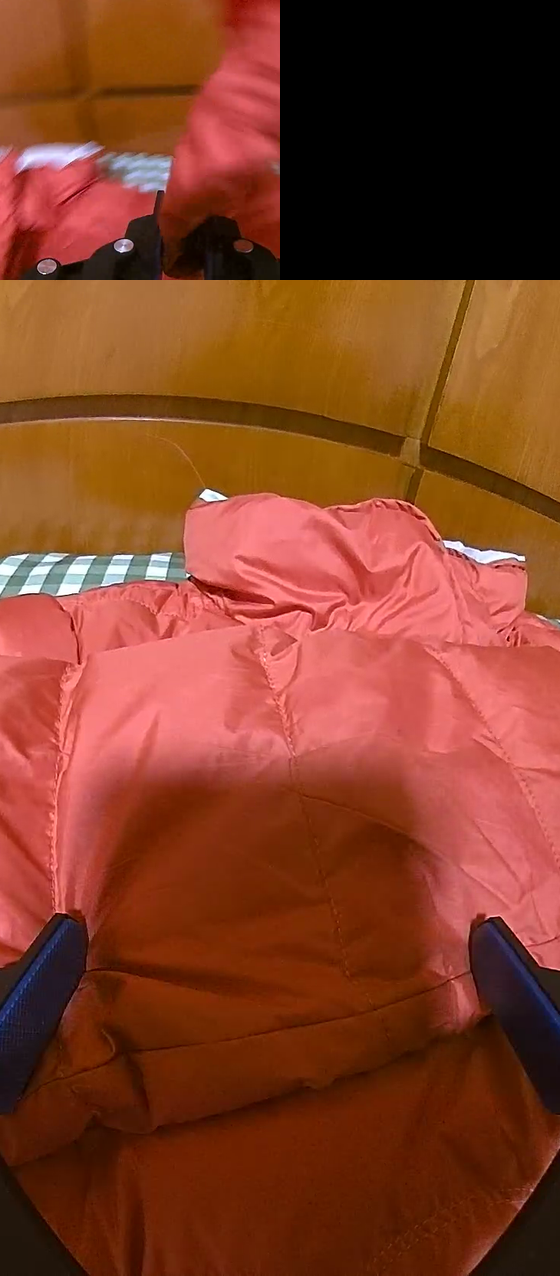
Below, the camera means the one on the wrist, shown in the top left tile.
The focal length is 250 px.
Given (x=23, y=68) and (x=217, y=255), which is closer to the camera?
(x=217, y=255)

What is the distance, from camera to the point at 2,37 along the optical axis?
0.384 metres

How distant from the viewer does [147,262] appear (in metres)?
0.074

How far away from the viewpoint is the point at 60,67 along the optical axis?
39.9 centimetres

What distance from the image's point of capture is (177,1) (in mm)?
328

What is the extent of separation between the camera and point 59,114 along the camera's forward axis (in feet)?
1.444

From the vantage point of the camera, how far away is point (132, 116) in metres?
0.427

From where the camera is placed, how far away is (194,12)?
1.092 feet

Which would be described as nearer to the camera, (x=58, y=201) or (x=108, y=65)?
(x=58, y=201)

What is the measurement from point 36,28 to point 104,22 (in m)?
0.122

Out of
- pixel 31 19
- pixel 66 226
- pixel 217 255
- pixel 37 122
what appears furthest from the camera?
pixel 37 122

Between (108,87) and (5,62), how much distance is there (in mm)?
209

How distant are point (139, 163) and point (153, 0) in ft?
0.907

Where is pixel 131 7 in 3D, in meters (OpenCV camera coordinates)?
(-0.018, -0.199, 0.341)

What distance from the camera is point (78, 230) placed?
27.8cm

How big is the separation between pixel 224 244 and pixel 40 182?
0.307 metres

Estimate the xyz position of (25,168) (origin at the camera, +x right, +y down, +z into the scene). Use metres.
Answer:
(-0.177, 0.043, 0.355)

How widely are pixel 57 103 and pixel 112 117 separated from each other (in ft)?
0.347

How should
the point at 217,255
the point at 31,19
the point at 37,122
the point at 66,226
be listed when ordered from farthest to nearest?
1. the point at 37,122
2. the point at 31,19
3. the point at 66,226
4. the point at 217,255

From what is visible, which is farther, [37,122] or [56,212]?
[37,122]

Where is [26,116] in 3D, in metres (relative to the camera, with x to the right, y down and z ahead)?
(-0.222, -0.045, 0.451)

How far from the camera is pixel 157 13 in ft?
1.117

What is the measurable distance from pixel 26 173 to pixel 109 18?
0.868 feet
